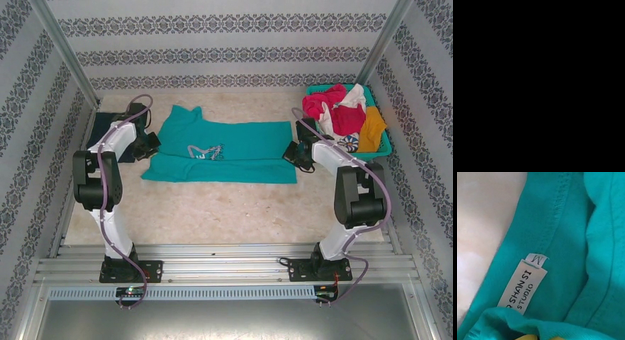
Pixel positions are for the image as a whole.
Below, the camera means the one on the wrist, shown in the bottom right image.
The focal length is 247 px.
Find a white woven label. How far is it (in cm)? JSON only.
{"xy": [523, 290], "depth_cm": 14.2}
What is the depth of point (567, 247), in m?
0.138
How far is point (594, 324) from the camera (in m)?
0.154
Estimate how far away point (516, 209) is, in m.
0.128
